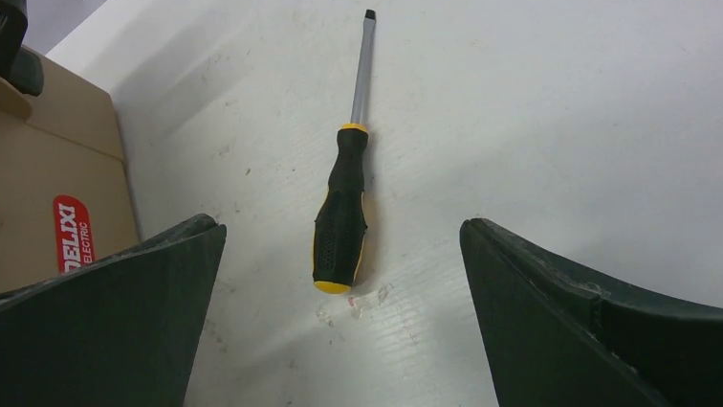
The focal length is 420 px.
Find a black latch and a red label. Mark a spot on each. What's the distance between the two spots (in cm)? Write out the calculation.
Black latch: at (5, 25), depth ≈ 26.7 cm
Red label: at (73, 233), depth ≈ 28.2 cm
Gap in the image plane ≈ 14.2 cm
Depth gap = 28.2 - 26.7 = 1.5 cm
Total distance = sqrt(gap in the image plane^2 + depth gap^2) = sqrt(14.2^2 + 1.5^2) = 14.3 cm
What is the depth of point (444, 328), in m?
0.21
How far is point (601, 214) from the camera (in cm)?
19.3
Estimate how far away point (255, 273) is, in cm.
27.8
